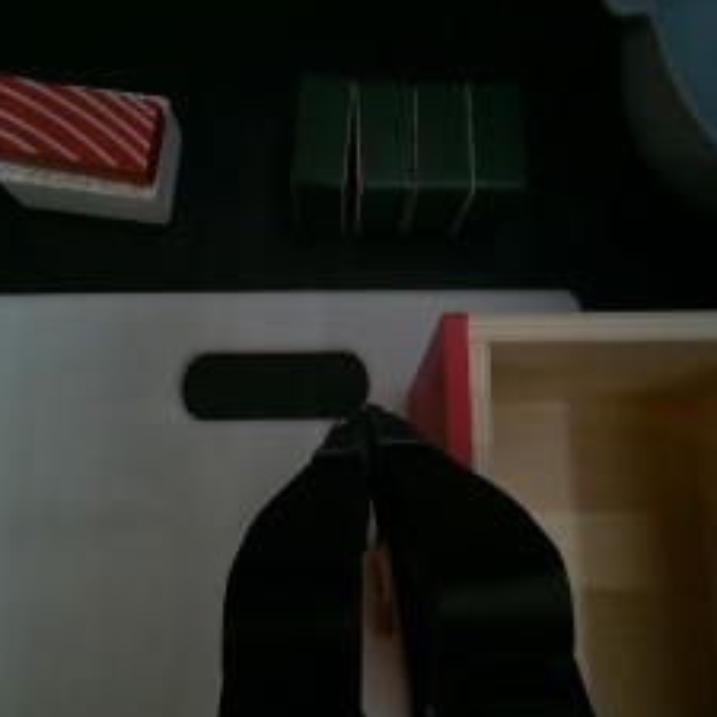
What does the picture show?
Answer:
A dark gripper points over a white board with a slot, beside an open wooden box, with a red-striped block and a dark green sliced block on a black surface behind.
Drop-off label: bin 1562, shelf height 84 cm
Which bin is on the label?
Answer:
The label says bin 1562.
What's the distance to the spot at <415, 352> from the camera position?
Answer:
21.4 centimeters
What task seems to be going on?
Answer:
The gripper seems to be working with toy-like items around a board and a wooden box, though the exact task isn't clear.
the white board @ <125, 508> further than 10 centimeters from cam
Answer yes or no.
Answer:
yes
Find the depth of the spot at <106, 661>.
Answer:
18.9 centimeters
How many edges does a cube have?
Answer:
Twelve edges
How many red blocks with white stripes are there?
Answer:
There is one.
